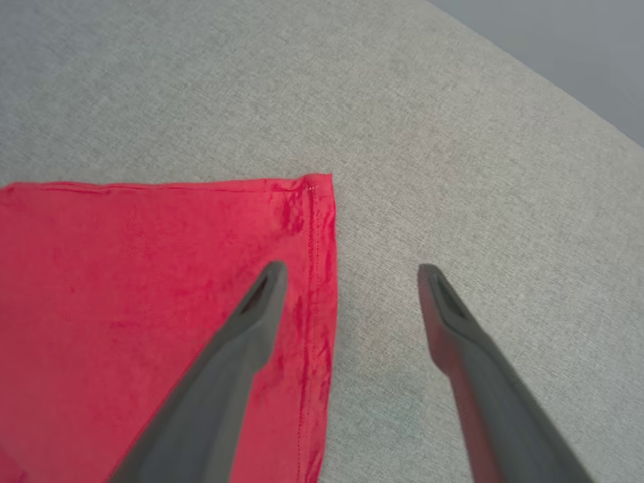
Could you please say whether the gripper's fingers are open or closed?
Open
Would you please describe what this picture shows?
A red cloth with a stitched hem lies on a plain grey surface, with two dark gripper fingers reaching in from the bottom of the view.
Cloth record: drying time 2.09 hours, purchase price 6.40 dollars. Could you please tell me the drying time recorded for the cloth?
2.09 hours
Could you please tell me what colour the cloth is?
Red
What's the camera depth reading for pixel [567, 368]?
8.6 inches.
